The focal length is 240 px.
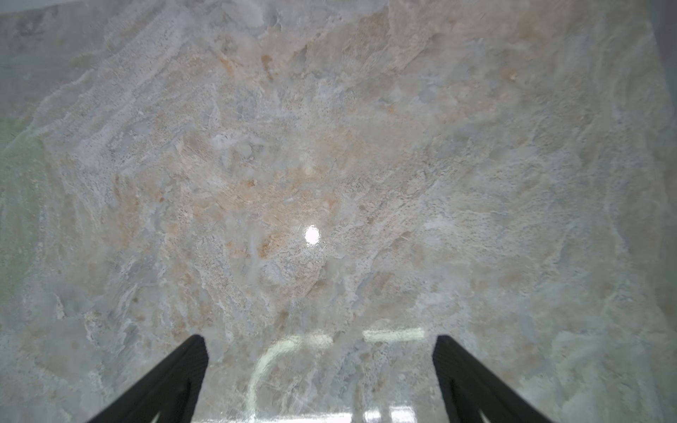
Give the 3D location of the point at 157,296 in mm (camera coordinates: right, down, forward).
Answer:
(-161, 75, 226)

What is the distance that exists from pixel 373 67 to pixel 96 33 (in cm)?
31.2

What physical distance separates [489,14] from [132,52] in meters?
0.378

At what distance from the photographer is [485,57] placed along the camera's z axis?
232mm

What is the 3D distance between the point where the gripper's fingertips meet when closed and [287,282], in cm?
13.0

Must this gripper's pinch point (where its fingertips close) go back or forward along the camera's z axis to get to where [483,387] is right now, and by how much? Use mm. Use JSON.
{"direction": "back", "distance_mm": 28}

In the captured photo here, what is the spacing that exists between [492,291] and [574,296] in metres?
0.067

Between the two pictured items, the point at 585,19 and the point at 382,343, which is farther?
the point at 585,19

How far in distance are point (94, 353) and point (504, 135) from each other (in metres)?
0.432

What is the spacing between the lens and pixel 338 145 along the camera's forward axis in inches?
9.11

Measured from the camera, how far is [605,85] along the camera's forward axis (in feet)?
0.726

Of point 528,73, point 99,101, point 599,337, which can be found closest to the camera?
point 599,337

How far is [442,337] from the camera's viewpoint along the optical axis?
9.0 centimetres

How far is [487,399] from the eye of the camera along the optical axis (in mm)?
66

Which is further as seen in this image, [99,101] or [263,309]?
[99,101]

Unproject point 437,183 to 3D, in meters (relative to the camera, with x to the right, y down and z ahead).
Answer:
(0.103, -0.024, 0.221)

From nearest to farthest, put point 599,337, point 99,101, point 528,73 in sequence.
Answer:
point 599,337 → point 528,73 → point 99,101

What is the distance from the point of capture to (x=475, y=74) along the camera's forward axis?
0.231 metres

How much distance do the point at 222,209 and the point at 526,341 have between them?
0.956 ft

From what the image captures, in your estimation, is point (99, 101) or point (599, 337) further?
point (99, 101)

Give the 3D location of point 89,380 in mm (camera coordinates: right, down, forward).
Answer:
(-223, 148, 222)

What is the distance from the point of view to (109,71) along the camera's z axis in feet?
0.851

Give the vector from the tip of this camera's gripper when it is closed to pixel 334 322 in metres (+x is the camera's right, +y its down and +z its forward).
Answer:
(0.006, 0.042, 0.117)

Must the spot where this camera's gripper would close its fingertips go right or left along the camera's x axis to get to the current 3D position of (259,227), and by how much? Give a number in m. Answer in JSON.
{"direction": "left", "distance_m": 0.065}

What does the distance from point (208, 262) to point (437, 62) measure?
0.289 metres

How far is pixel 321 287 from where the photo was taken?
0.712ft

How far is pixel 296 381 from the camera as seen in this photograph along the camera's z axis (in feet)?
0.685
